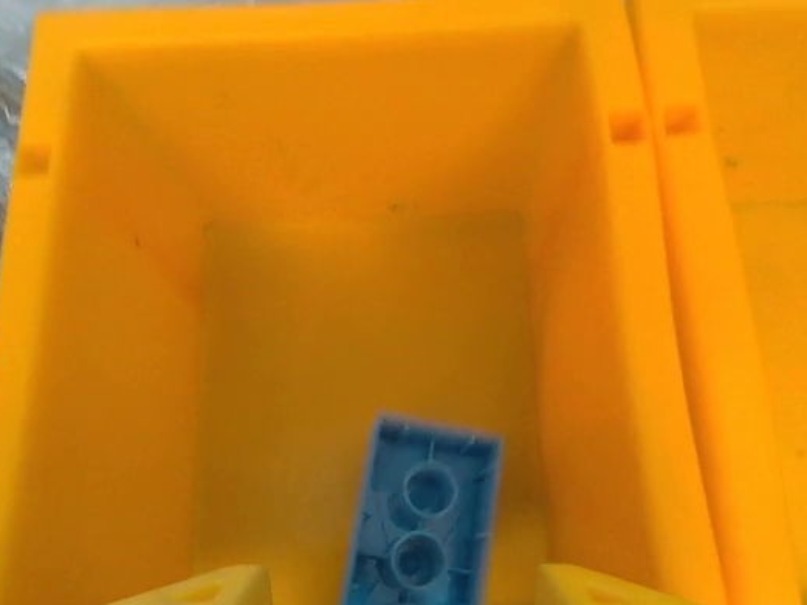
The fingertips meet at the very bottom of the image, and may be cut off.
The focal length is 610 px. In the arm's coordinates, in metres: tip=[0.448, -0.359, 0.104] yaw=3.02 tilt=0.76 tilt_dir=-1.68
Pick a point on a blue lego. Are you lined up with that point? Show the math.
Blue lego: pixel (414, 568)
Where the gripper would land, going straight down: (404, 588)
Gap right in the picture ≈ 0.002 m
Gap up in the picture ≈ 0.004 m
Picture right, in the arm's axes = (cos(yaw), sin(yaw)) = (cos(3.02), sin(3.02)) = (-0.993, 0.121)
Picture up, in the arm's axes = (-sin(yaw), cos(yaw)) = (-0.121, -0.993)
Move = gap right * picture right + gap up * picture up = 0.002 * (-0.993, 0.121) + 0.004 * (-0.121, -0.993) = (-0.002, -0.004) m
Target = tip + move = (0.448, -0.359) + (-0.002, -0.004) = (0.446, -0.363) m
Length of the move = sqrt((-0.002)^2 + (-0.004)^2) = 0.004 m
Lined up (within 0.02 m)? 0.004 < 0.02, so yes
